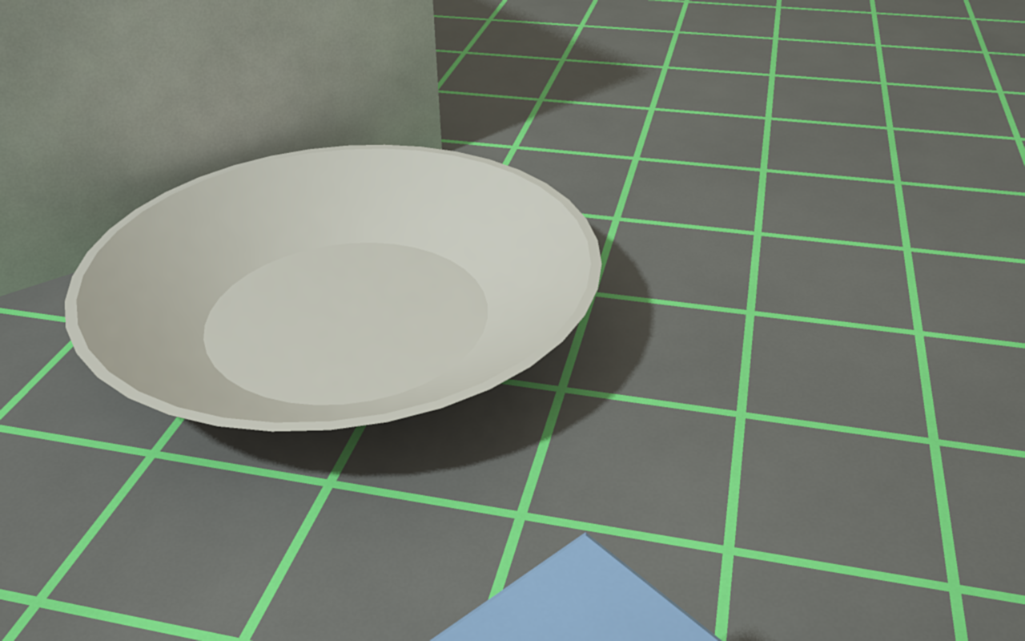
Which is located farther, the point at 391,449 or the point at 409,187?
the point at 409,187

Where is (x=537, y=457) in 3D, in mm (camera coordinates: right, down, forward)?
(6, 35, 257)

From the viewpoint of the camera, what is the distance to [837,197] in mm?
366

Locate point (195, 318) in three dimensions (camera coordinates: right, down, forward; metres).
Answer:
(-0.094, -0.001, 0.300)

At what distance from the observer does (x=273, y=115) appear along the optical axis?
0.35m

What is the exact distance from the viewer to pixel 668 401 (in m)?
0.27

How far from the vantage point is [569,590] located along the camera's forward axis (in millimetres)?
158

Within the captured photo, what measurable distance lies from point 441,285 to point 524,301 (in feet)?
0.10

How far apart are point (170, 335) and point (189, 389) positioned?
3.3cm

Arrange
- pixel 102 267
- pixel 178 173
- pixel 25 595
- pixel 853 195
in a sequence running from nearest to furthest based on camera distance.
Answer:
pixel 25 595
pixel 102 267
pixel 178 173
pixel 853 195

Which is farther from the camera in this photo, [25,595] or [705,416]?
[705,416]

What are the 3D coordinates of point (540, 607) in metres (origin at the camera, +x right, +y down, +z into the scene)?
(0.004, 0.044, 0.155)

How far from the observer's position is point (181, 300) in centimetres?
30.3

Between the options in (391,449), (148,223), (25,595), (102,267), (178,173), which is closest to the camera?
(25,595)

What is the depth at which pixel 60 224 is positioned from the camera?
32.2 centimetres

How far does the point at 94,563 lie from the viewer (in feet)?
0.76

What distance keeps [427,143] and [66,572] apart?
217 mm

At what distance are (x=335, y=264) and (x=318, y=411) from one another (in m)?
0.08

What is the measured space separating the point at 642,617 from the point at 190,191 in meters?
0.23

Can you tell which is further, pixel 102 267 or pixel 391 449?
pixel 102 267

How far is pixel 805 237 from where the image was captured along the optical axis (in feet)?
1.13

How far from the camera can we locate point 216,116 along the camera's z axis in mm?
336

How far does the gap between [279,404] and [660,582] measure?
10.9cm
